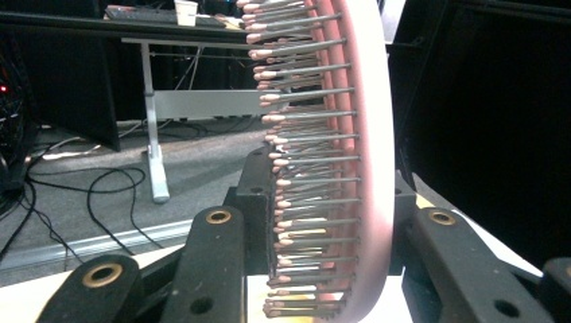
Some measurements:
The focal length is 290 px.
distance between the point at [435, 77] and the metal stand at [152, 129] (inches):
55.2
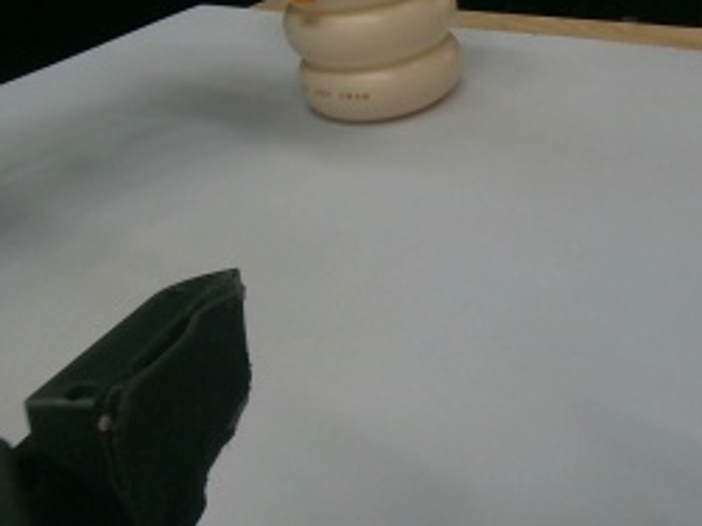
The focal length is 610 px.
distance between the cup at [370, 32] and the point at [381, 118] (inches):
2.0
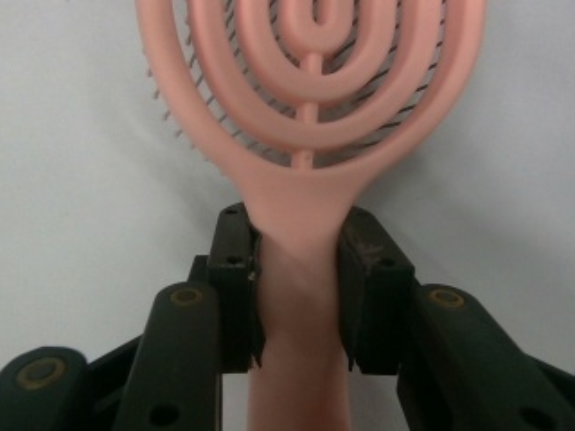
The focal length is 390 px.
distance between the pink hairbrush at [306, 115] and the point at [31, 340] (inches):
4.0
